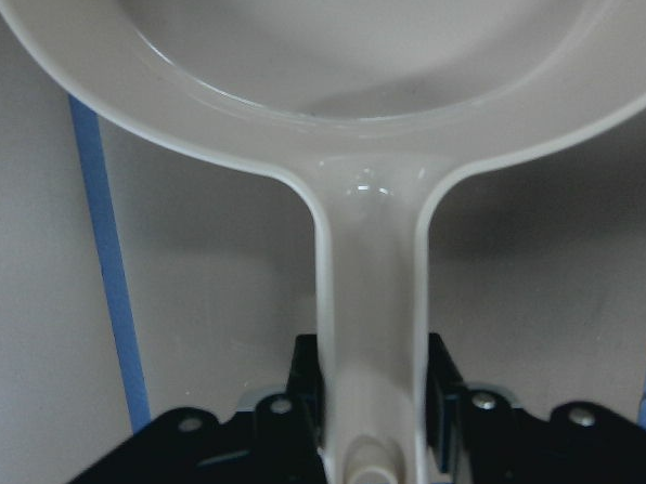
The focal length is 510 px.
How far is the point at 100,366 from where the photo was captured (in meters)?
0.228

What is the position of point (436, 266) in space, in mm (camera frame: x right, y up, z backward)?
(47, -10, -212)

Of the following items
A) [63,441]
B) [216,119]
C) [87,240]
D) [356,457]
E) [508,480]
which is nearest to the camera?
[508,480]

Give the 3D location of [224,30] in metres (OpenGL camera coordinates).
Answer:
(-0.035, 0.076, -0.183)

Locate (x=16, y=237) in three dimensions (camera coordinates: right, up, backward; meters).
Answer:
(-0.126, 0.002, -0.211)

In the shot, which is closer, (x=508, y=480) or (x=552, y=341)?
(x=508, y=480)

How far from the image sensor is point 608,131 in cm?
19.5

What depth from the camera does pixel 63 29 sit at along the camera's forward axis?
0.150 meters

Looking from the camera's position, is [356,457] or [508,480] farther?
[356,457]

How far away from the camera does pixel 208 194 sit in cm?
20.4

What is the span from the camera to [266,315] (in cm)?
22.0

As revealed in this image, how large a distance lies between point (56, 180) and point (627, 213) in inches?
9.07

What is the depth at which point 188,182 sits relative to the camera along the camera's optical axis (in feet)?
0.666

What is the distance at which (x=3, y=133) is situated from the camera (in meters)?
0.198

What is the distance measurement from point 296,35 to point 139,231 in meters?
0.100

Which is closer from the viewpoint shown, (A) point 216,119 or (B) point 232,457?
(B) point 232,457

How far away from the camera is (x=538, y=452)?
0.309 ft

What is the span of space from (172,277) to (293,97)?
9.0 cm

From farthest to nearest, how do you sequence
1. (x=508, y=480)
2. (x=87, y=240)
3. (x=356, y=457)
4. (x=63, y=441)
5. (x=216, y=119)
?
(x=63, y=441), (x=87, y=240), (x=216, y=119), (x=356, y=457), (x=508, y=480)

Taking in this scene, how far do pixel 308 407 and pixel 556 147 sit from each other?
0.095 meters

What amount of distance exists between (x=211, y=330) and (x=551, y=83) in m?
0.166

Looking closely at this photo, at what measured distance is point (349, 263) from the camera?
0.147 m

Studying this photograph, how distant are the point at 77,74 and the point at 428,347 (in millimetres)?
126
